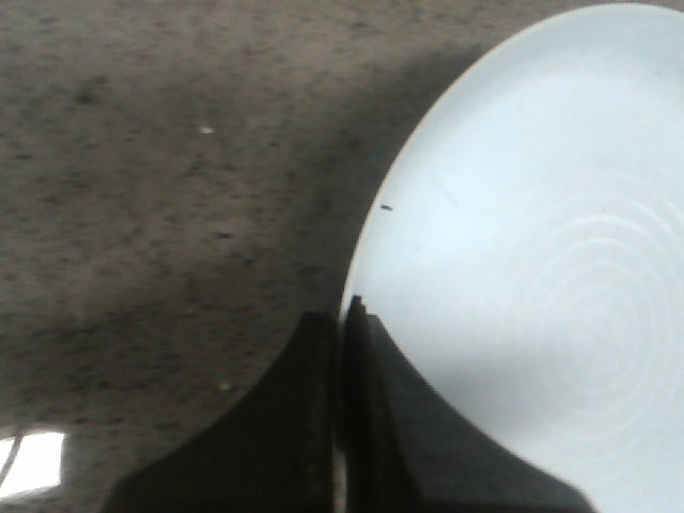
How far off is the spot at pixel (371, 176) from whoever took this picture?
19.0 cm
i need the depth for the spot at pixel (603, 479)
18.3 cm
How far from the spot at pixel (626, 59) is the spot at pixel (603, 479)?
14.3 cm
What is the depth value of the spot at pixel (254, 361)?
16.8 cm
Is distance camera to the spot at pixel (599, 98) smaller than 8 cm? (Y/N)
N
